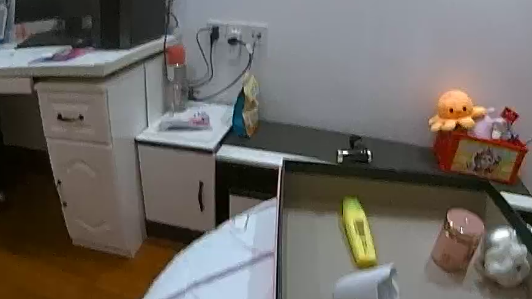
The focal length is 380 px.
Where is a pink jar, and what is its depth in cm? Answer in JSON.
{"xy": [461, 233], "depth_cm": 36.0}
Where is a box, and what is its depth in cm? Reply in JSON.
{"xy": [406, 206], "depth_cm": 47.0}
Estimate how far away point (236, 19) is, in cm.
131.9
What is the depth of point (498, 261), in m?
0.355
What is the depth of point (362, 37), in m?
1.314
